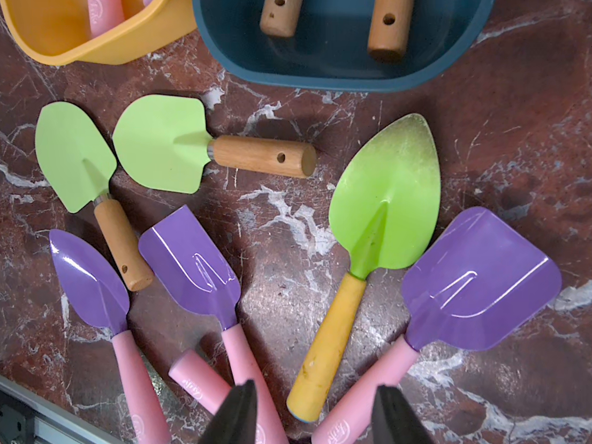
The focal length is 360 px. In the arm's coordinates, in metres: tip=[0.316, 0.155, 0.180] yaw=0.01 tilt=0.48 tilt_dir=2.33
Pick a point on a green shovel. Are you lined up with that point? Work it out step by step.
Green shovel: at (383, 215)
Spot straight below the gripper: (396, 244)
Error right in the image ≈ -0.010 m
Error up in the image ≈ 0.018 m
Image right, in the arm's axes = (cos(yaw), sin(yaw)) = (cos(0.01), sin(0.01)) = (1.000, 0.010)
Image up, in the arm's axes = (-sin(yaw), cos(yaw)) = (-0.010, 1.000)
Move = error right · image right + error up · image up = -0.010 · (1.000, 0.010) + 0.018 · (-0.010, 1.000) = (-0.010, 0.018) m
Goal = tip + move = (0.316, 0.155) + (-0.010, 0.018) = (0.306, 0.173) m
Distance to move = √((-0.010)² + 0.018²) = 0.021 m
Lined up (within 0.02 m)? 0.021 ≥ 0.02, so no
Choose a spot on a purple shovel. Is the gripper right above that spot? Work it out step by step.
Purple shovel: at (90, 282)
Spot straight below the gripper: (396, 244)
Error right in the image ≈ -0.288 m
Error up in the image ≈ -0.060 m
Image right, in the arm's axes = (cos(yaw), sin(yaw)) = (cos(0.01), sin(0.01)) = (1.000, 0.010)
Image up, in the arm's axes = (-sin(yaw), cos(yaw)) = (-0.010, 1.000)
Move = error right · image right + error up · image up = -0.288 · (1.000, 0.010) + (-0.060) · (-0.010, 1.000) = (-0.287, -0.063) m
Goal = tip + move = (0.316, 0.155) + (-0.287, -0.063) = (0.029, 0.092) m
Distance to move = √((-0.287)² + (-0.063)²) = 0.294 m
Lined up (within 0.02 m)? 0.294 ≥ 0.02, so no
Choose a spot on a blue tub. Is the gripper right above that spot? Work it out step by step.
Blue tub: at (322, 59)
Spot straight below the gripper: (396, 244)
Error right in the image ≈ -0.055 m
Error up in the image ≈ 0.120 m
Image right, in the arm's axes = (cos(yaw), sin(yaw)) = (cos(0.01), sin(0.01)) = (1.000, 0.010)
Image up, in the arm's axes = (-sin(yaw), cos(yaw)) = (-0.010, 1.000)
Move = error right · image right + error up · image up = -0.055 · (1.000, 0.010) + 0.120 · (-0.010, 1.000) = (-0.056, 0.119) m
Goal = tip + move = (0.316, 0.155) + (-0.056, 0.119) = (0.260, 0.274) m
Distance to move = √((-0.056)² + 0.119²) = 0.132 m
Lined up (within 0.02 m)? 0.132 ≥ 0.02, so no
